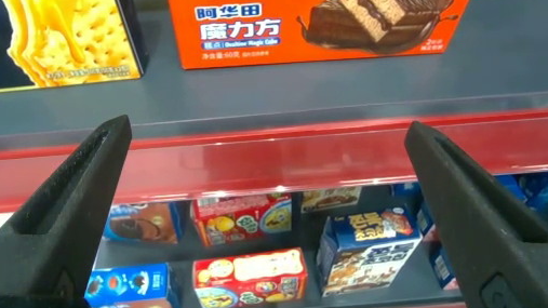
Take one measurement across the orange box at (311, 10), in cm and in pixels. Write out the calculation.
Physical size ≈ 16.9 cm
Edges: (171, 10), (463, 10)
Apparent size = 463 - 171 = 292 px
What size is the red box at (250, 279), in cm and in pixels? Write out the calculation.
Physical size ≈ 13.9 cm
Edges: (195, 286), (306, 272)
Apparent size = sqrt((306 - 195)^2 + (286 - 272)^2) = 112 px
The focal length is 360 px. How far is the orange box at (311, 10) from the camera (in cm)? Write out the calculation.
Distance from the camera = focal length * physical size / apparent size = 360 * 16.9 / 292 = 20.8 cm
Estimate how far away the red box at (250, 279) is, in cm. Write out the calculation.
Distance from the camera = focal length * physical size / apparent size = 360 * 13.9 / 112 = 44.7 cm
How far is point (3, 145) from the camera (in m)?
0.196
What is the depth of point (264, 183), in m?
0.204
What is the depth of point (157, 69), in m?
0.230
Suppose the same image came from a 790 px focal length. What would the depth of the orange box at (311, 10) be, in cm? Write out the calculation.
Distance from the camera = focal length * physical size / apparent size = 790 * 16.9 / 292 = 45.7 cm
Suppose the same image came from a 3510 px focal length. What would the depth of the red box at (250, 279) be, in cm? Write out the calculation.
Distance from the camera = focal length * physical size / apparent size = 3510 * 13.9 / 112 = 435.6 cm
